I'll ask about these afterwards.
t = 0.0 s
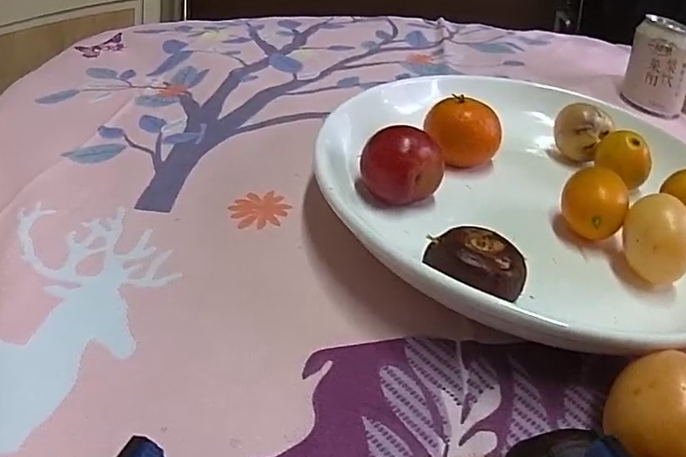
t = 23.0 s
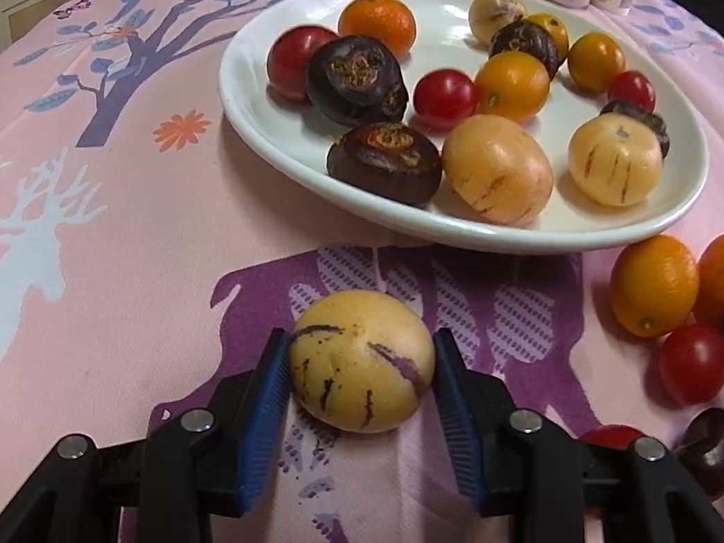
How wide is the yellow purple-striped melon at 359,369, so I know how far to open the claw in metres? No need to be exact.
0.04 meters
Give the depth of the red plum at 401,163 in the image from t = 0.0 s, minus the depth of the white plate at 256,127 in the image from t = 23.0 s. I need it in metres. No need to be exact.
0.09 meters
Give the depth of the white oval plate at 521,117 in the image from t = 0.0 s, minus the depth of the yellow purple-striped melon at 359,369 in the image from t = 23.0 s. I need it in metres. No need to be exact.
0.25 meters
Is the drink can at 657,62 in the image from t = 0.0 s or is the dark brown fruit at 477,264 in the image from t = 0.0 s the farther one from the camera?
the drink can
